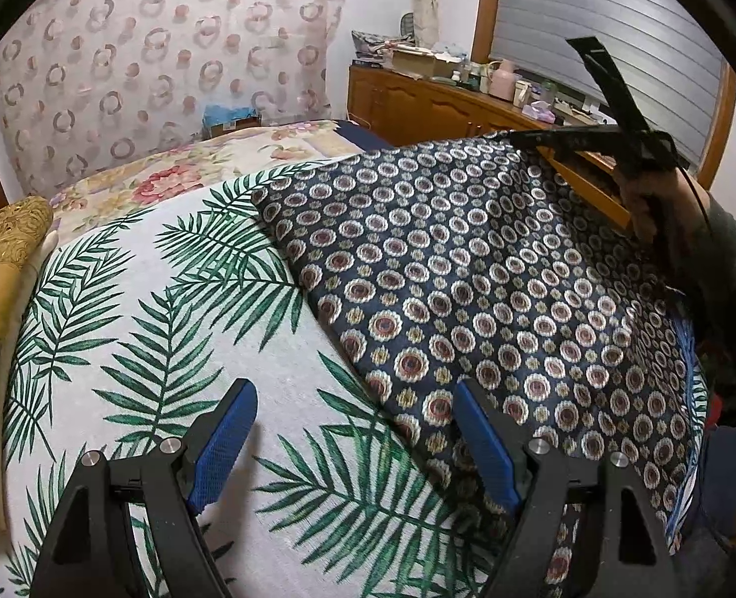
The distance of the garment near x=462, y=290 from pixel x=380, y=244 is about 5.3cm.
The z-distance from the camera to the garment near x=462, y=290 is 16.0cm.
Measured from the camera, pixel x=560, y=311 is 16.1cm away.
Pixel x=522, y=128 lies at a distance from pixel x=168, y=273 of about 140.5cm.
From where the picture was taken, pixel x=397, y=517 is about 9.6cm away.
